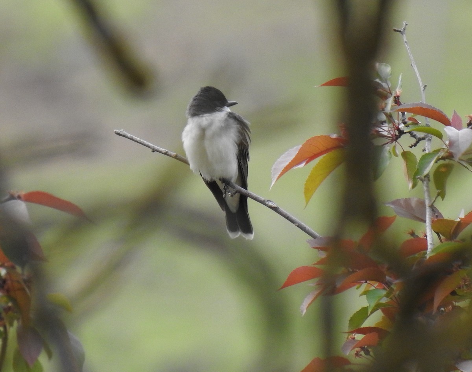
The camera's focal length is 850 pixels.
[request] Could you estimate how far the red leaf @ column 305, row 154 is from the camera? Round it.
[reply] 97 centimeters
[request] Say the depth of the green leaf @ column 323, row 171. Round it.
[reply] 94 centimeters
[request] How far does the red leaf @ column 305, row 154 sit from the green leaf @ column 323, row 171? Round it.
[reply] 4 centimeters
